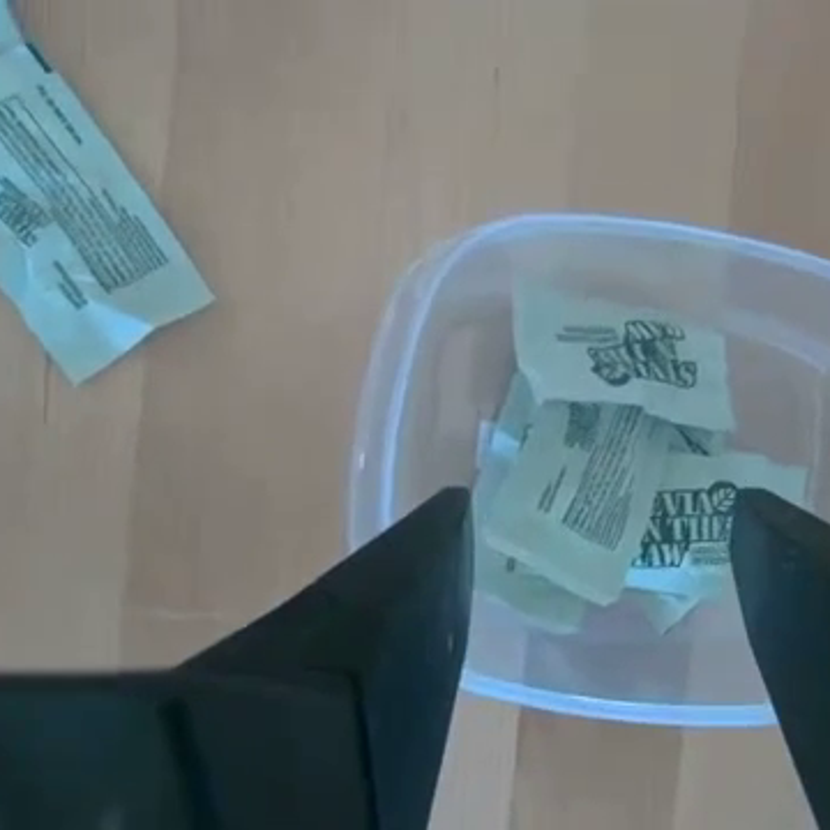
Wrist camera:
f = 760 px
Input: Which way should the camera turn, left or right, for the green-and-white packet at pixel (572, 506) to leave the frame before whatever is at the centre of the current view does?
Output: left
Input: If the green-and-white packet at pixel (572, 506) were pushed to the right in the image, would it end up nearer the photo's centre?
Output: no
